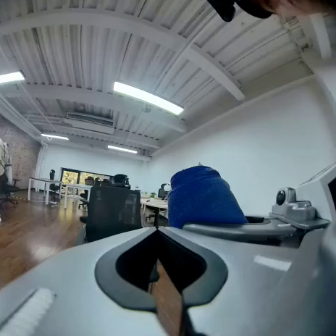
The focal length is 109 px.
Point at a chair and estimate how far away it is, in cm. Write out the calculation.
Location: (113, 209)
Opposite edges: (87, 213), (140, 198)
Apparent span = sqrt((140 - 87)^2 + (213 - 198)^2) = 55 px
Actual span: about 50.2 cm
Depth = focal length * actual span / apparent span = 109 * 50.2 / 55 = 99.5 cm
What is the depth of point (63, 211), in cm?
249.5
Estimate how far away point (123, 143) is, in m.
4.87
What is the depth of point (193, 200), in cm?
10.3
